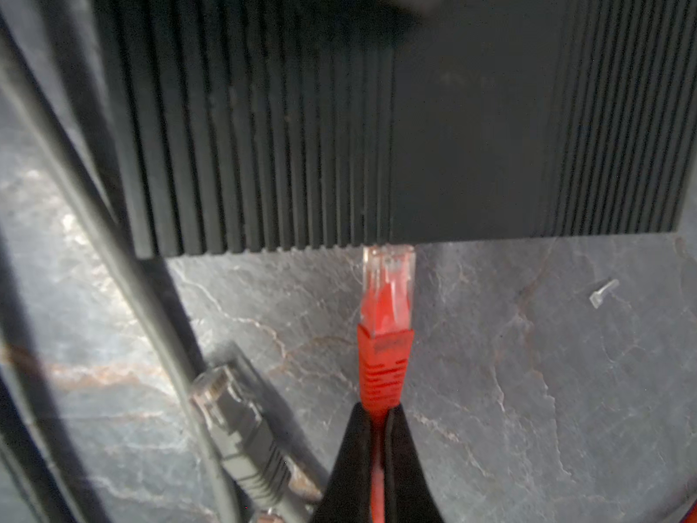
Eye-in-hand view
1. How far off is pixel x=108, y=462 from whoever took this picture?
Around 10.1 centimeters.
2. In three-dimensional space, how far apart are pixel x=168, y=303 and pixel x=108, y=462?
roughly 5.3 centimeters
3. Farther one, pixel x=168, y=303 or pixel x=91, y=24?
That's pixel x=168, y=303.
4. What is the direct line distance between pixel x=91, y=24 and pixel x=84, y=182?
Roughly 3.3 centimeters.
